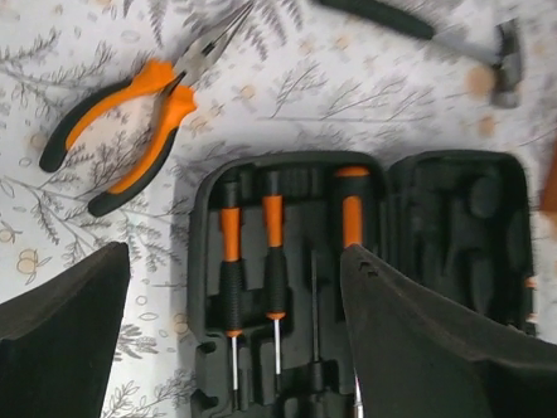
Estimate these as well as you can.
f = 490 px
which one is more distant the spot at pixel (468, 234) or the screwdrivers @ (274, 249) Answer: the spot at pixel (468, 234)
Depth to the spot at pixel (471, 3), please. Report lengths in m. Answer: 0.426 meters
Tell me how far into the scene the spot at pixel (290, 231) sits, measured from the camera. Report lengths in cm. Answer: 31.5 centimeters
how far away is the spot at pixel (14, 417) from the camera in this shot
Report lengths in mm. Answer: 74 millimeters
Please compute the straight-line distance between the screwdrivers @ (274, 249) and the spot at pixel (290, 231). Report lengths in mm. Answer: 17 millimeters
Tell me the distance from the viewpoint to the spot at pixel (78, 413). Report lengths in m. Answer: 0.104 meters
